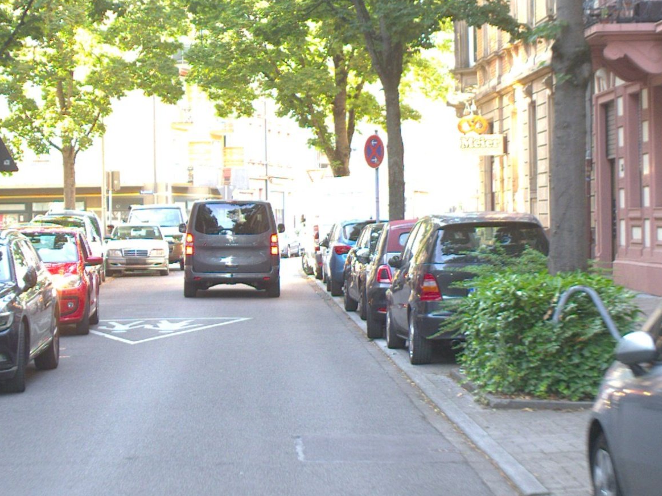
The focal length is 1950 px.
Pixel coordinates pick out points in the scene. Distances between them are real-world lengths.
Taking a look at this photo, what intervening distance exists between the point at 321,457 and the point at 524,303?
351cm

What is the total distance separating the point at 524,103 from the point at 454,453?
33.8 metres

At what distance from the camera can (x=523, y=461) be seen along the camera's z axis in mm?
12889

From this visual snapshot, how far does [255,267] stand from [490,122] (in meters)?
13.1

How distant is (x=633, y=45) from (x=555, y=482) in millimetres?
18476

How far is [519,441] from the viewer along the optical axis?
1400 centimetres

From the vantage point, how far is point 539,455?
1323cm

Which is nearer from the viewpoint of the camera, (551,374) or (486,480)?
(486,480)

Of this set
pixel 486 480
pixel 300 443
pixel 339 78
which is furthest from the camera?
pixel 339 78

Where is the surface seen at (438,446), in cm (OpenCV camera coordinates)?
(76, 139, 1380)

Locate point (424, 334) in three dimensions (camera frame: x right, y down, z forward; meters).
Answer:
(0.98, 0.90, 20.43)

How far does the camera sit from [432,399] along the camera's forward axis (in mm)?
17598

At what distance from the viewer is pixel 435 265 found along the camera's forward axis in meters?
20.5

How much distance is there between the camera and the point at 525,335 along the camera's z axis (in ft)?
52.5

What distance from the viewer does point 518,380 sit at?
16066 millimetres

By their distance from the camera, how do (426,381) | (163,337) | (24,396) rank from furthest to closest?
(163,337)
(426,381)
(24,396)

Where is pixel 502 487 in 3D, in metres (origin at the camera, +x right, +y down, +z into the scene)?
(1.03, 1.43, 11.77)

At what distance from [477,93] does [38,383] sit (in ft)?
124

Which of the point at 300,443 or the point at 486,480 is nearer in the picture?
the point at 486,480

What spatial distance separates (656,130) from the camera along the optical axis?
32.6m

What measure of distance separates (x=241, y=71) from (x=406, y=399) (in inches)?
1416

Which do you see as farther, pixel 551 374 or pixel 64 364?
pixel 64 364

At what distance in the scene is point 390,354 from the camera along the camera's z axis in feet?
75.8
